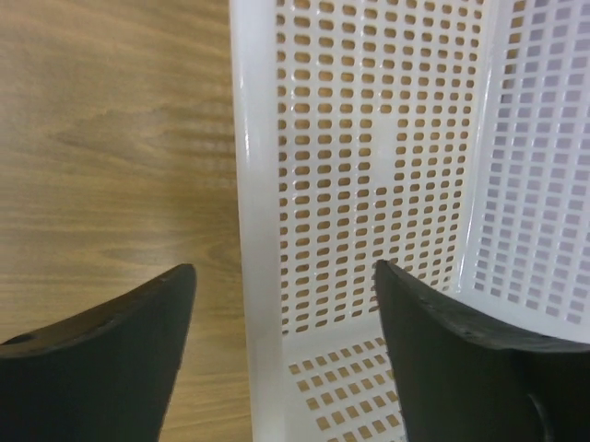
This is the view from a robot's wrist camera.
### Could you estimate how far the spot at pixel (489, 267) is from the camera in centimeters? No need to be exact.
about 31 centimetres

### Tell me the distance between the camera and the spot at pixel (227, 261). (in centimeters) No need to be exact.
about 23 centimetres

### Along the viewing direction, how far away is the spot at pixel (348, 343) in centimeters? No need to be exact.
about 27 centimetres

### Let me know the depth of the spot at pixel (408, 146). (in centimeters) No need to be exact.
about 27 centimetres

